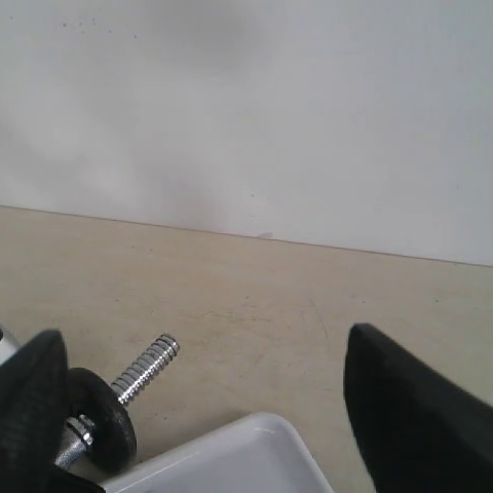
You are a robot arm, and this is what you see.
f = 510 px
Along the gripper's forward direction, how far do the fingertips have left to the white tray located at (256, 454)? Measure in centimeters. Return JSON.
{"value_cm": 23.4}
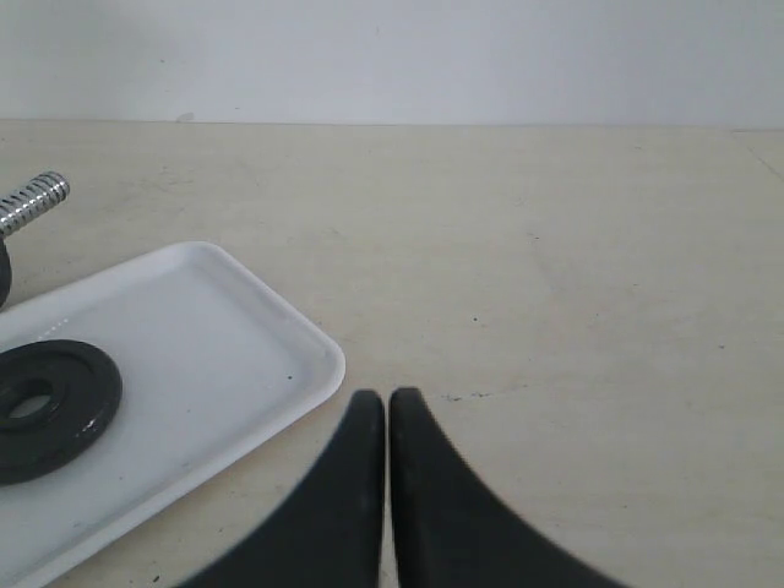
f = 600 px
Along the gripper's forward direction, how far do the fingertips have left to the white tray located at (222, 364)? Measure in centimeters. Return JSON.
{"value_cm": 22.2}
